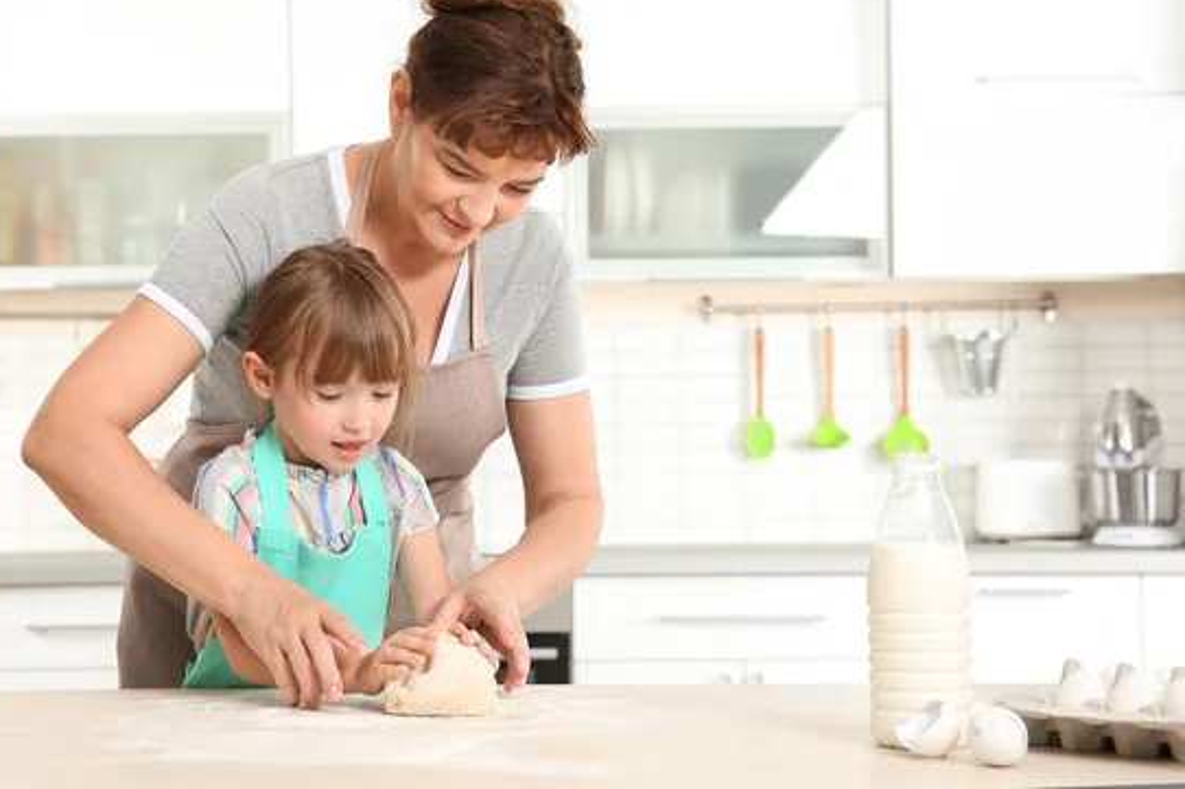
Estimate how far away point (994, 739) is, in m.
2.942
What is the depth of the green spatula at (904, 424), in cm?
686.9
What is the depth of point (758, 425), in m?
6.907
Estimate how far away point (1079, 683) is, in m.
3.171
